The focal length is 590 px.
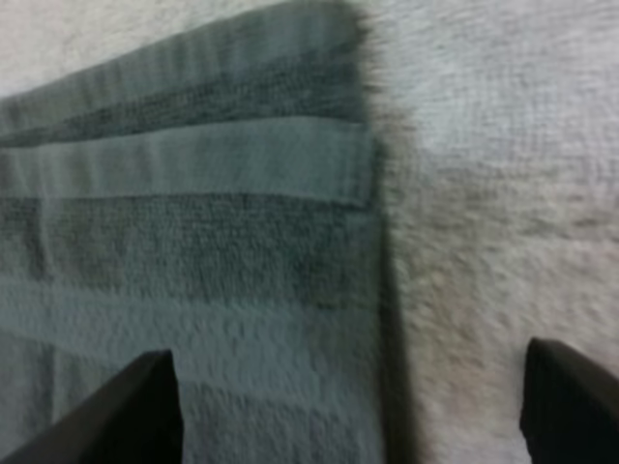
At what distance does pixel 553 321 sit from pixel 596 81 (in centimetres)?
4.6

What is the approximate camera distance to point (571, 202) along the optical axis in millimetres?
113

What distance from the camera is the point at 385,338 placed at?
127 millimetres

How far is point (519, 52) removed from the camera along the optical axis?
0.11 metres

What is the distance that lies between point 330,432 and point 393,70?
0.270 feet

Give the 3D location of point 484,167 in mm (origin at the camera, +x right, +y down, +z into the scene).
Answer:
(35, -15, 122)

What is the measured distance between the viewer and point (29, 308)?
19.9 cm

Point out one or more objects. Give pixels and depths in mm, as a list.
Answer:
- folded towel (194, 243): 152 mm

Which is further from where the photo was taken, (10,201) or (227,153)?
(10,201)

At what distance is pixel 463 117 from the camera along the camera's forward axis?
0.402 feet

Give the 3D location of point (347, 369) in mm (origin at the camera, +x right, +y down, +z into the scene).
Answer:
(7, 28, 130)

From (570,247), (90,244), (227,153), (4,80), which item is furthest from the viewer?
(4,80)

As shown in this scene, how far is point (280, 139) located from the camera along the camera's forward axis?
0.13 metres

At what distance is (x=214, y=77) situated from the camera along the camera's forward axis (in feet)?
0.47

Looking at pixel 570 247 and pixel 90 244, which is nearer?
pixel 570 247

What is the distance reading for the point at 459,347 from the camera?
132 millimetres

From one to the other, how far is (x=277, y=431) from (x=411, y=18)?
99mm

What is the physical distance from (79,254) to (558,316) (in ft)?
0.44
